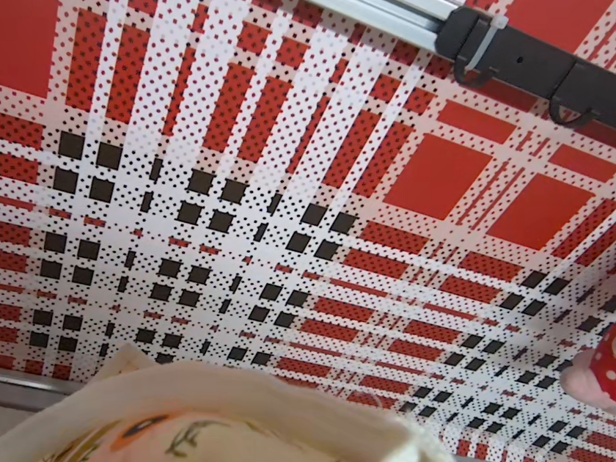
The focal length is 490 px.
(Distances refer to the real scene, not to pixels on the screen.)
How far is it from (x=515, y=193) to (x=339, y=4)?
25.8 centimetres

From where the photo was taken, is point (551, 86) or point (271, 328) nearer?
point (551, 86)

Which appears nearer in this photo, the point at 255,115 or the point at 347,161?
the point at 255,115

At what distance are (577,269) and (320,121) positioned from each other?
33.2 centimetres

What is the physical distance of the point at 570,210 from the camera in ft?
1.69

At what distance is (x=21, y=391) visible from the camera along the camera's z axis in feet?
1.60

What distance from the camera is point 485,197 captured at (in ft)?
1.60

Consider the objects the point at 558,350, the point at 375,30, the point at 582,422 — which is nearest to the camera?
the point at 375,30

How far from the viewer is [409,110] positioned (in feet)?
1.37

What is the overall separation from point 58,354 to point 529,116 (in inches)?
20.00

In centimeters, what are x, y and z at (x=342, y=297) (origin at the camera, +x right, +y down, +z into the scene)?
(3.2, 6.7, 53.9)

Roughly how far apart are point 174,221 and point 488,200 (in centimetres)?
28.8

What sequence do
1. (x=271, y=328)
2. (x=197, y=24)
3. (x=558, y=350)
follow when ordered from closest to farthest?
(x=197, y=24) → (x=271, y=328) → (x=558, y=350)

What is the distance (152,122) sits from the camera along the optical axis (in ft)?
1.25

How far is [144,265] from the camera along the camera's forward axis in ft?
1.52

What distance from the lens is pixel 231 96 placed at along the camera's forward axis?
0.38 m

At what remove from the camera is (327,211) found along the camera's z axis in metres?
0.47

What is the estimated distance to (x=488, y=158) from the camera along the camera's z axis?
459 mm

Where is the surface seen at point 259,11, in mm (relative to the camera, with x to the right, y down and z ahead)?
(-36, -143, 347)

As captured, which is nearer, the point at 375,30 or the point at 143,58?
the point at 143,58

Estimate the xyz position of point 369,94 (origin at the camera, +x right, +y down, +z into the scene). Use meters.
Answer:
(0.044, -0.099, 0.402)

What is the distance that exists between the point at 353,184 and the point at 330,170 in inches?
1.06

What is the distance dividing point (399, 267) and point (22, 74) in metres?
0.38
